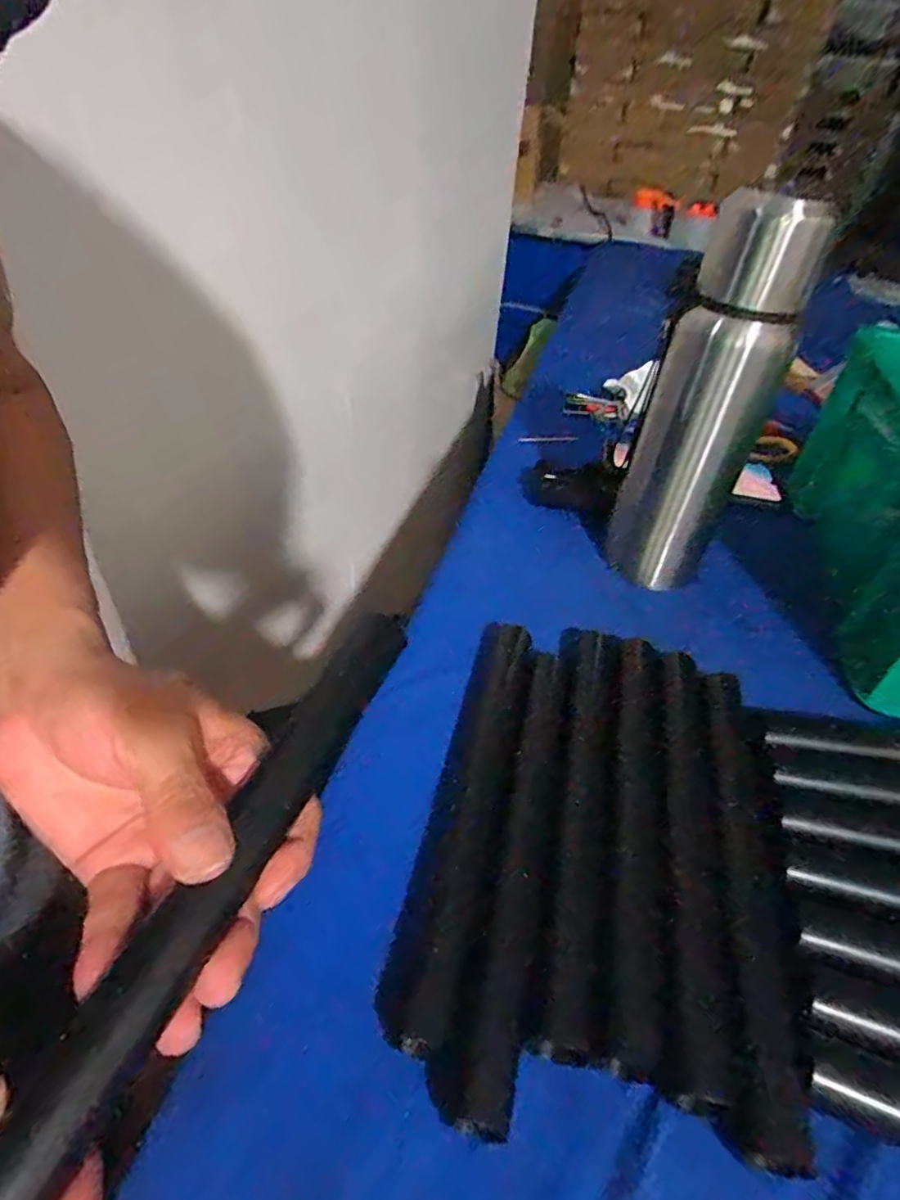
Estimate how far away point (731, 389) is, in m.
0.344
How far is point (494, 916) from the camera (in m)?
0.282
